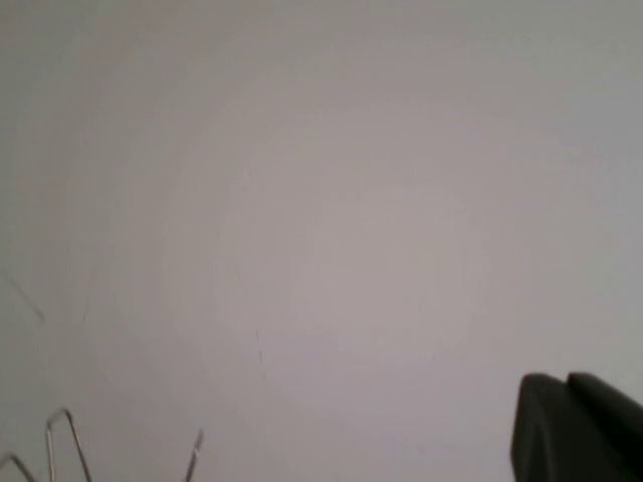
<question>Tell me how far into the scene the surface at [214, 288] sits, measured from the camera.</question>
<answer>0.438 m.</answer>
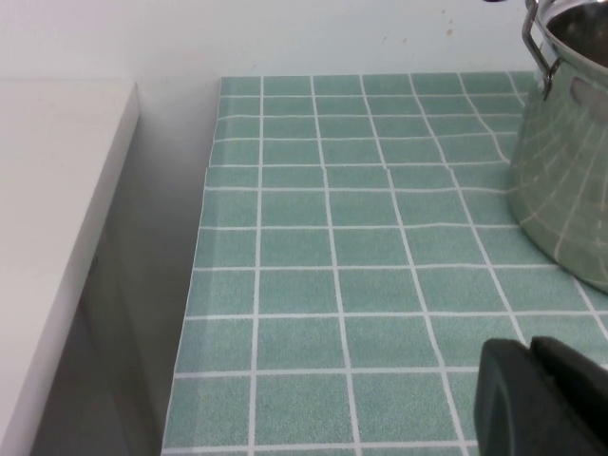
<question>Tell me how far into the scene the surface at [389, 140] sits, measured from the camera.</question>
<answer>0.483 m.</answer>
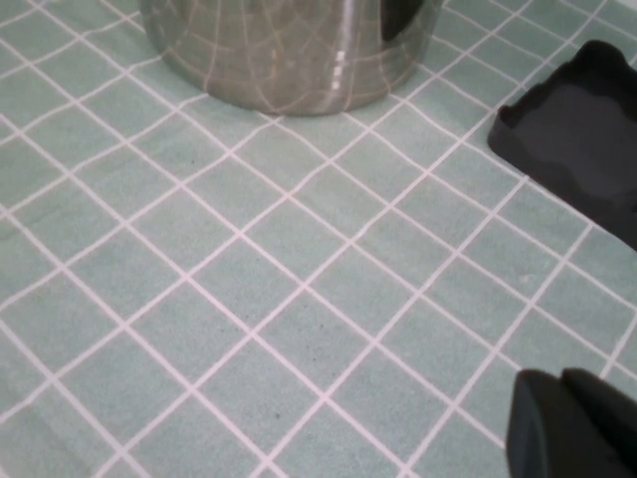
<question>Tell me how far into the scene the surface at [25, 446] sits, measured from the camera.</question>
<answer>0.250 m.</answer>
